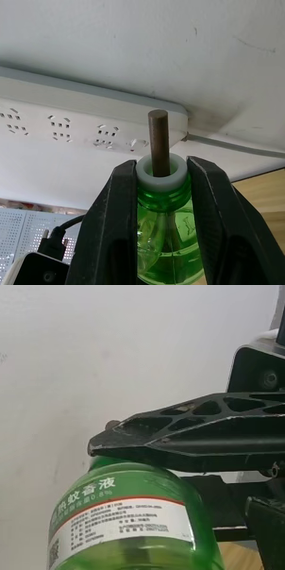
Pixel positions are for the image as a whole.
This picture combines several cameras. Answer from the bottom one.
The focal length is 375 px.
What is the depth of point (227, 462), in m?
0.103
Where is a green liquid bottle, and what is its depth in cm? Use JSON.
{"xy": [132, 548], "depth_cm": 8.5}
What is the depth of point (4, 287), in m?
0.180
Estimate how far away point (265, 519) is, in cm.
8.9
